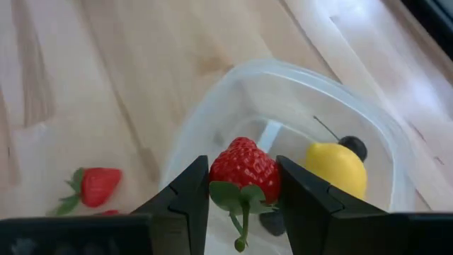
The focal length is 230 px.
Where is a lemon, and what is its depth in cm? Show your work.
Position in the image: (334, 163)
Edge pixels: (308, 149), (366, 181)
Size in pixels = sqrt((366 - 308)^2 + (181 - 149)^2) = 66 px
Physical size: about 4.9 cm
Depth = focal length * physical size / size in pixels = 230 * 4.9 / 66 = 17.1 cm
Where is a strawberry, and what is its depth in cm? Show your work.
Position in the image: (244, 177)
Edge pixels: (210, 170), (268, 212)
Size in pixels = sqrt((268 - 210)^2 + (212 - 170)^2) = 72 px
Physical size: about 3.0 cm
Depth = focal length * physical size / size in pixels = 230 * 3.0 / 72 = 9.6 cm
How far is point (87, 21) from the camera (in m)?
0.248
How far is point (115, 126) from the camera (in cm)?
21.6
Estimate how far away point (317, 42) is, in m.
0.257
